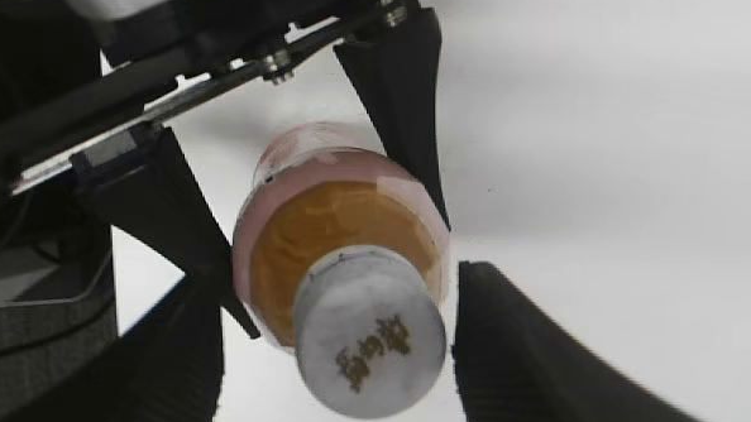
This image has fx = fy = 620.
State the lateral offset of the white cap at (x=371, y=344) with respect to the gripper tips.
0.5 centimeters to the right.
